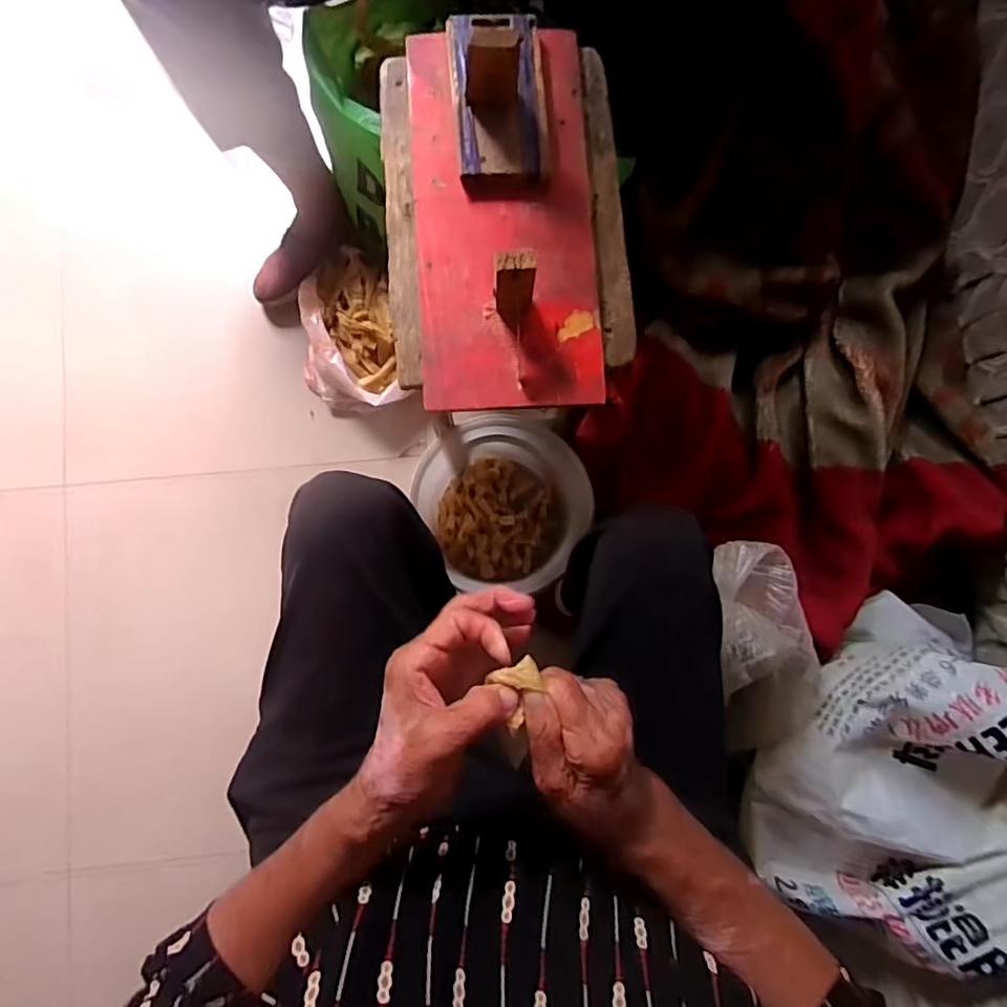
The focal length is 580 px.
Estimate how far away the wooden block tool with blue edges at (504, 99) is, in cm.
52.6
